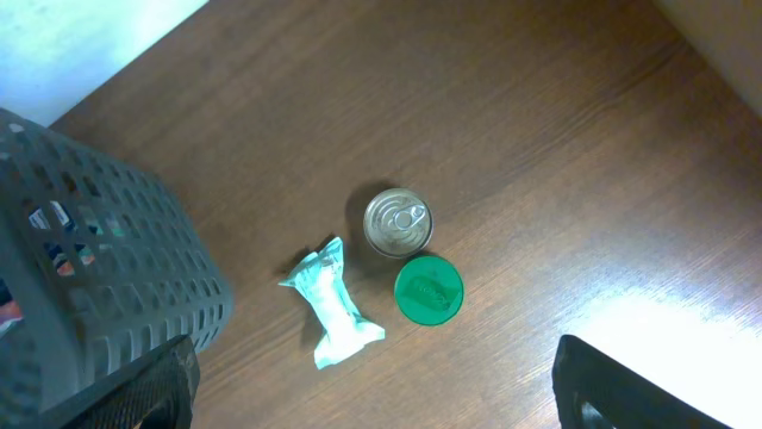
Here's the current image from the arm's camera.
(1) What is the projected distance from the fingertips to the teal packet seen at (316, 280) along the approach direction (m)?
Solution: 0.28 meters
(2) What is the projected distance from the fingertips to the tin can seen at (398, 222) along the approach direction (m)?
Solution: 0.31 meters
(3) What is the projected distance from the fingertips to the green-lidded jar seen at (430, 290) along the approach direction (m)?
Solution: 0.23 meters
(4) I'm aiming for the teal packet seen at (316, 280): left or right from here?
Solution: left
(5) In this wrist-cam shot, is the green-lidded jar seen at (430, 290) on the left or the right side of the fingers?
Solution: right
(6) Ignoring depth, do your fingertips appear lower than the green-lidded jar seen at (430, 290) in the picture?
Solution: yes
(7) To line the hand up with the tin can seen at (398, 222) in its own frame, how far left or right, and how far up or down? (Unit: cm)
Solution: 2 centimeters to the right, 11 centimeters down
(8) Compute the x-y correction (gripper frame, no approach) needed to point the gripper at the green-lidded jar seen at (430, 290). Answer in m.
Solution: 0.05 meters to the right, 0.15 meters down
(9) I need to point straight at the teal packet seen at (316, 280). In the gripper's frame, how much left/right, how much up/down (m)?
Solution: 0.07 meters to the left, 0.17 meters down
